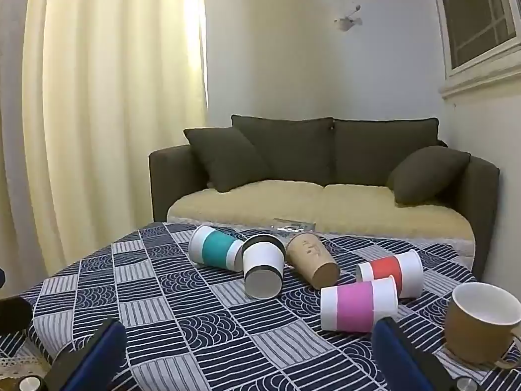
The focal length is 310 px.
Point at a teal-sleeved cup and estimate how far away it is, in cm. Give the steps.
Location: (213, 247)
Endpoints: (213, 266), (221, 231)
Apparent size = √((221 − 213)² + (266 − 231)²) = 36 px
Real size ≈ 6.2 cm
Depth = focal length × real size / apparent size = 310 × 6.2 / 36 = 53.4 cm
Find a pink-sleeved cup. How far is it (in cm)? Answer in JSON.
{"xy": [348, 308], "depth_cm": 33.3}
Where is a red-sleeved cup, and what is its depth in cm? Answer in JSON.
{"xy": [405, 267], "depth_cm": 39.0}
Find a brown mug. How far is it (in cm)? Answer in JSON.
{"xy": [491, 330], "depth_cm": 23.0}
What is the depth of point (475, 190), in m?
0.81
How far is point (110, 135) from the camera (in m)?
1.17
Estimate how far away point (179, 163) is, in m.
1.22
